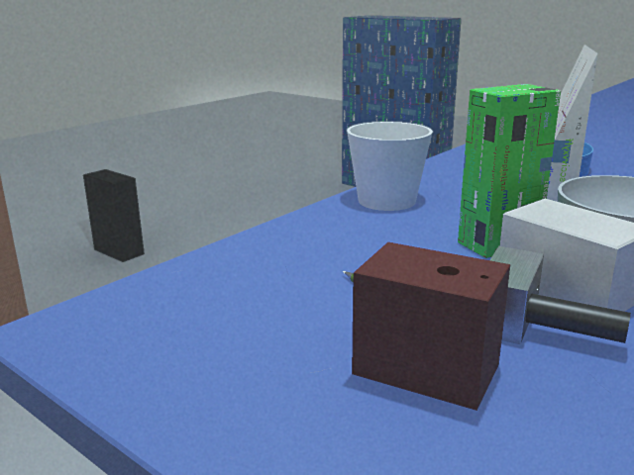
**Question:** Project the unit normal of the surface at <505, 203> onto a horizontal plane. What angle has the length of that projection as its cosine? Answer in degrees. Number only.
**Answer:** 0

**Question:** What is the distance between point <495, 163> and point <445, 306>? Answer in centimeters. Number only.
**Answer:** 21.3

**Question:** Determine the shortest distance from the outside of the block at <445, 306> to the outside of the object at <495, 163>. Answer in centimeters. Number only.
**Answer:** 15.8

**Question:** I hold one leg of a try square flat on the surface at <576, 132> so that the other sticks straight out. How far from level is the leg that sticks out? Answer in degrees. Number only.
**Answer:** 0

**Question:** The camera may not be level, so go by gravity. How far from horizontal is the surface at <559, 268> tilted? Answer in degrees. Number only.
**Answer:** 90

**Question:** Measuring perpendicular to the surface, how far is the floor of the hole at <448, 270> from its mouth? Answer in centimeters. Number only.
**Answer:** 0.5

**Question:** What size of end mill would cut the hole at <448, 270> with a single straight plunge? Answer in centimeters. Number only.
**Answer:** 1.3

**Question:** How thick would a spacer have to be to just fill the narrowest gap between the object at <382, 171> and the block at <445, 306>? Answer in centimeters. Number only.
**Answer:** 24.0

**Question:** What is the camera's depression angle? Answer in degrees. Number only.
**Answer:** 22

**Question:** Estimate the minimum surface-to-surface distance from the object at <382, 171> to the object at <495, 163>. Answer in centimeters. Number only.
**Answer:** 8.7

